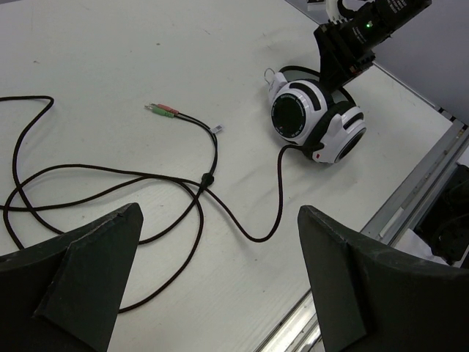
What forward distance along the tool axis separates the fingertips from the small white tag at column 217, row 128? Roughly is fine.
approx. 27 cm
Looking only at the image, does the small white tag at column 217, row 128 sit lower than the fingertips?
no
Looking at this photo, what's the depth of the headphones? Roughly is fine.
approx. 40 cm
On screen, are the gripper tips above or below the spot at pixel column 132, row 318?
above
